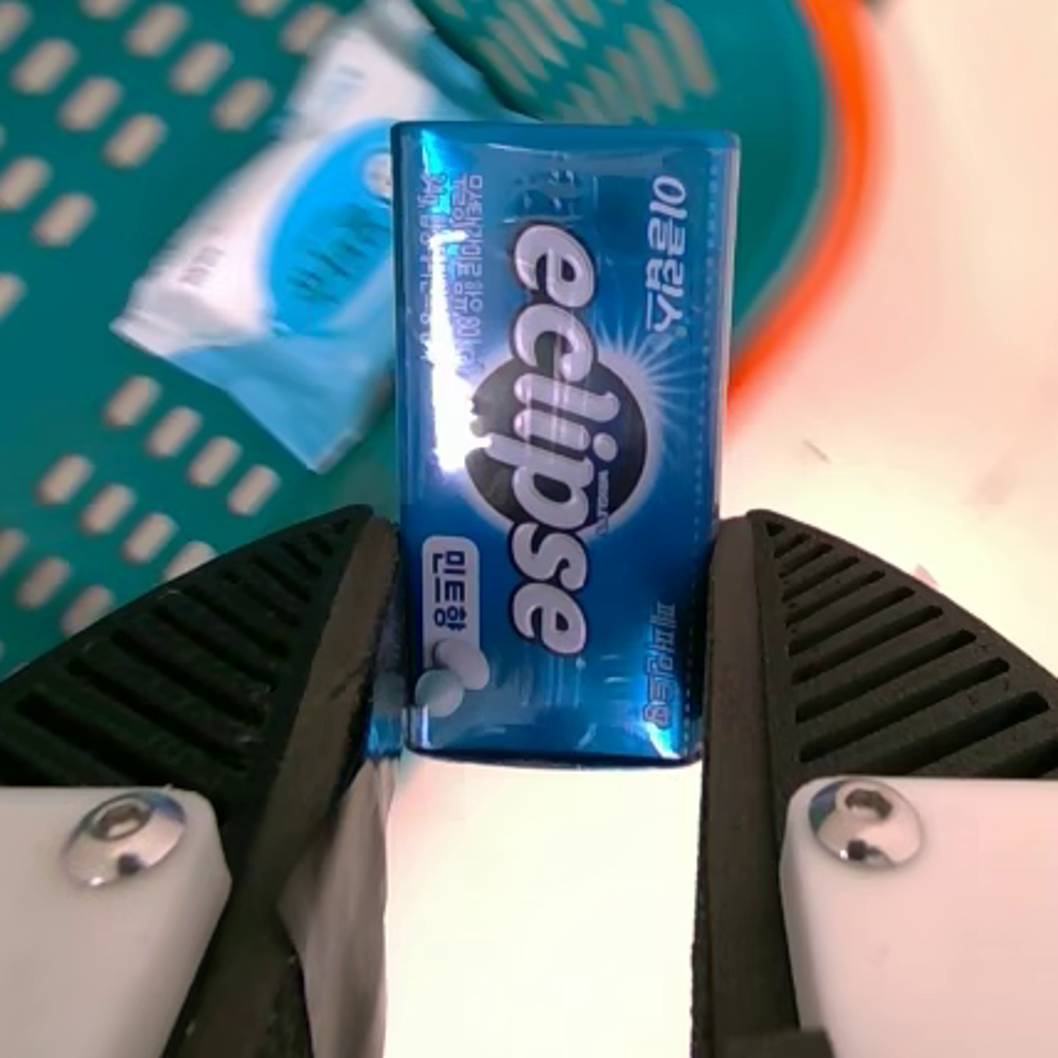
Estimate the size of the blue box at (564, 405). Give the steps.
Physical size ≈ 7.5 cm
Opposite edges: (564, 127), (564, 760)
Size in pixels = 760 - 127 = 633 px
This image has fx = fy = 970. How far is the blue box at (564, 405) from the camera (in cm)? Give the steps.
Depth = focal length * physical size / size in pixels = 970 * 7.5 / 633 = 11.5 cm
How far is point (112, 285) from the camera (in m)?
0.35
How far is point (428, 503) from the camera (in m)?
0.11
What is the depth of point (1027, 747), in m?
0.08
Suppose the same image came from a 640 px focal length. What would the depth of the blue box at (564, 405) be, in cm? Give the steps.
Depth = focal length * physical size / size in pixels = 640 * 7.5 / 633 = 7.6 cm
